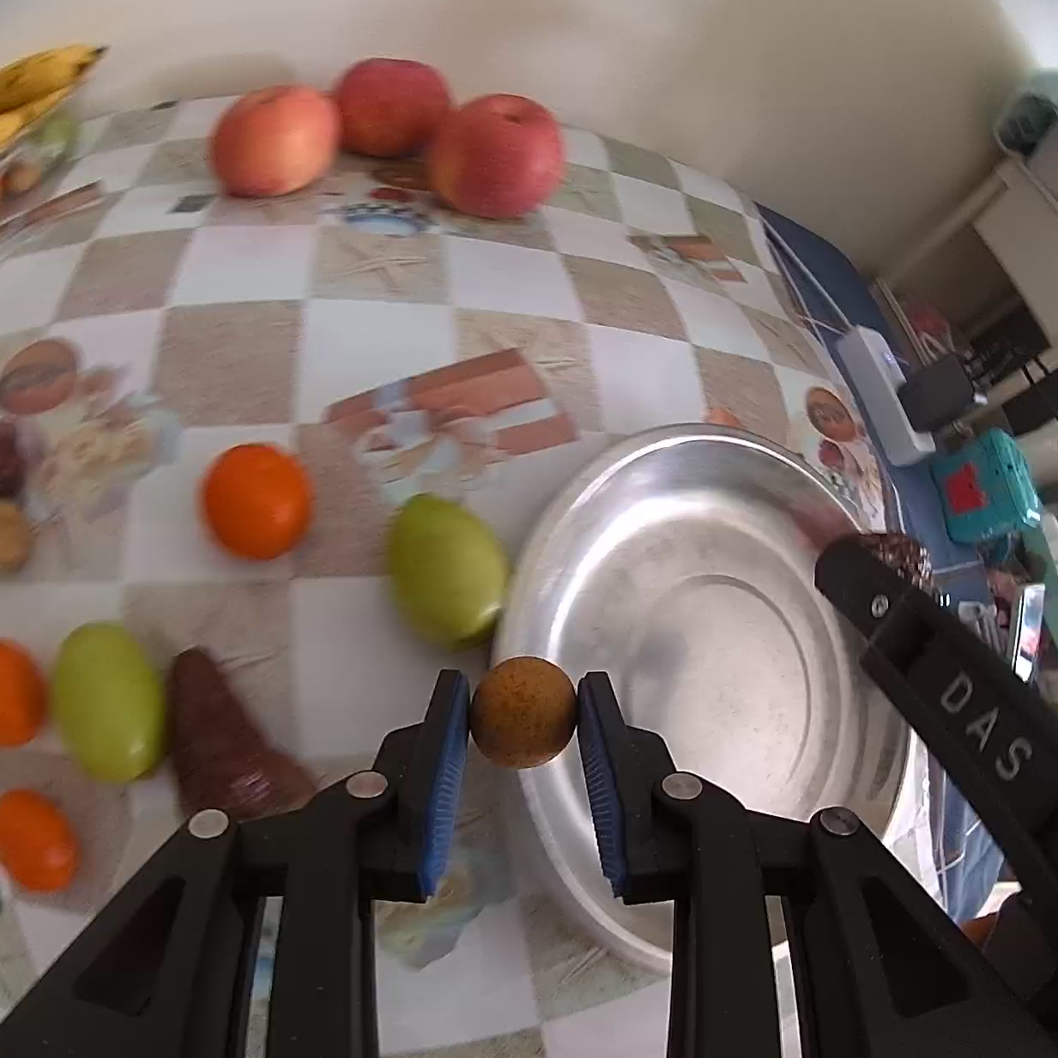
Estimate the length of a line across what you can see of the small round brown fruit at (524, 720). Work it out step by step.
Real span ≈ 2.6 cm
Opposite edges: (524, 656), (524, 769)
Span in the image = 769 - 656 = 113 px
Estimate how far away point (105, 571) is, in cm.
14.7
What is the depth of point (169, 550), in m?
0.158
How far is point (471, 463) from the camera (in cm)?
20.5
